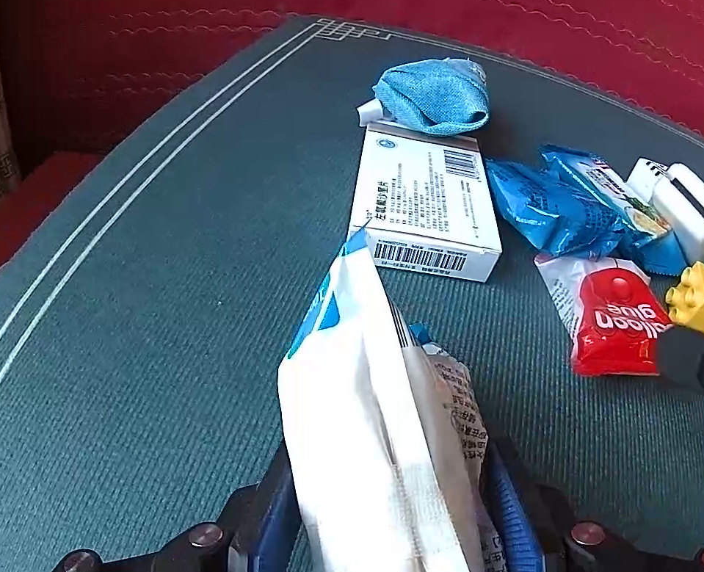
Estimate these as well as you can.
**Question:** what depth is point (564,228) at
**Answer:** The distance from the camera to point (564,228) comes out to 6.7 inches.

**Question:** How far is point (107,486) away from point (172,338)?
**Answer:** distance from point (107,486) to point (172,338) is roughly 2.3 inches

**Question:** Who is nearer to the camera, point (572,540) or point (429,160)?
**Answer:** Checking point (572,540) against point (429,160), the one with less depth is point (572,540).

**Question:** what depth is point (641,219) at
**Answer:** The depth of point (641,219) is 8.6 inches.

